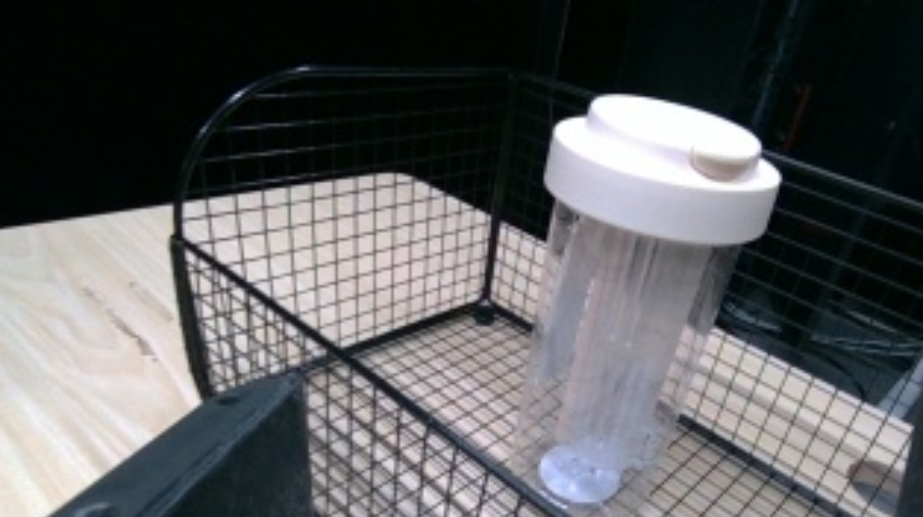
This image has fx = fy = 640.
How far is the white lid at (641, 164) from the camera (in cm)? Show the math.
Physical size ≈ 7.8 cm
Opposite edges: (551, 142), (773, 197)
Size in pixels = √((773 − 551)² + (197 − 142)²) = 229 px
Depth = focal length × physical size ÷ size in pixels = 640 × 7.8 ÷ 229 = 21.8 cm
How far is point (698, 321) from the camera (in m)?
0.242
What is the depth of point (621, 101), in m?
0.242
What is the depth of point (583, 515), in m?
0.299
